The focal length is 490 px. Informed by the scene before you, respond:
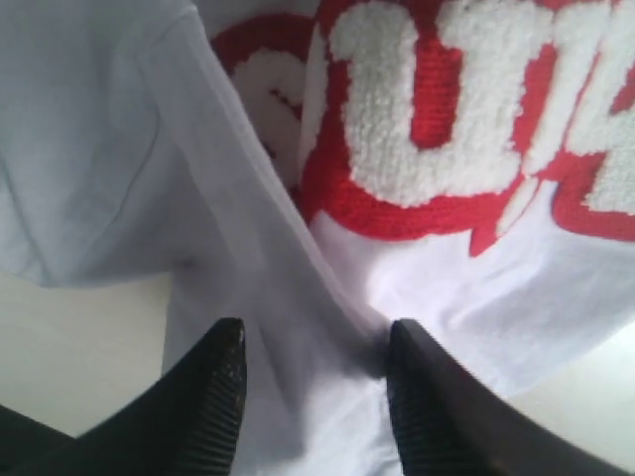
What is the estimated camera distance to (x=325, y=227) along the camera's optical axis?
0.408ft

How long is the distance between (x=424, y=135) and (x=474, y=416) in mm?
61

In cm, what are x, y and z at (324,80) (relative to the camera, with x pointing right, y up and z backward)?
(0.2, 3.3, -11.9)

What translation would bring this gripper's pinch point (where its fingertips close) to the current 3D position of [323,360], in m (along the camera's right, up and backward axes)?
(0.003, -0.004, -0.003)

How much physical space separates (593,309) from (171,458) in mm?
172

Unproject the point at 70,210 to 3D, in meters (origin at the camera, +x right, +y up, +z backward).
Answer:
(-0.080, 0.002, -0.161)

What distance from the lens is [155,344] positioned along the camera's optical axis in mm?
233

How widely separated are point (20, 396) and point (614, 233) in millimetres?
278

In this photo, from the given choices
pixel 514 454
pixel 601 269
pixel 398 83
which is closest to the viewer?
pixel 514 454

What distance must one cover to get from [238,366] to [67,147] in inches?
3.74

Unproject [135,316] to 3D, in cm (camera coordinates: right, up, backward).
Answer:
(-8.2, -4.5, -22.3)

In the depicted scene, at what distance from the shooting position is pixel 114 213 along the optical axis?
160 millimetres

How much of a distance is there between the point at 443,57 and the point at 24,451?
0.30m

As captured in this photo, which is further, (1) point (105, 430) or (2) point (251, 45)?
(2) point (251, 45)

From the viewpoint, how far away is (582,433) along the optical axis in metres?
0.28

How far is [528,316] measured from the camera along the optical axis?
18.6cm

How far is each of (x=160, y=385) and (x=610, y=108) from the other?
0.14 m

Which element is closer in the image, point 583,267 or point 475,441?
point 475,441

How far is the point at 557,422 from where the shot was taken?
27.8cm

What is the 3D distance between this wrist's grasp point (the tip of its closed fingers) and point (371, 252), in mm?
28

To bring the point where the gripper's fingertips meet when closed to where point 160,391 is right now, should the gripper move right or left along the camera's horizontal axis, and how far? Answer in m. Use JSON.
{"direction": "left", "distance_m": 0.026}

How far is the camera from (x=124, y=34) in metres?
0.14

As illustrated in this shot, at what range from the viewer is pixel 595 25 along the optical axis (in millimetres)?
115

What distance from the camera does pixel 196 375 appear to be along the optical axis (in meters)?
0.09

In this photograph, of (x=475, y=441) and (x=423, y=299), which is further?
(x=423, y=299)

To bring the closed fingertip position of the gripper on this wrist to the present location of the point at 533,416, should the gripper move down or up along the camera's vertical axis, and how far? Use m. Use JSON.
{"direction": "down", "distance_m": 0.078}

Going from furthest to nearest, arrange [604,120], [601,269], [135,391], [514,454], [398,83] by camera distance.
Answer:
[135,391], [601,269], [604,120], [398,83], [514,454]
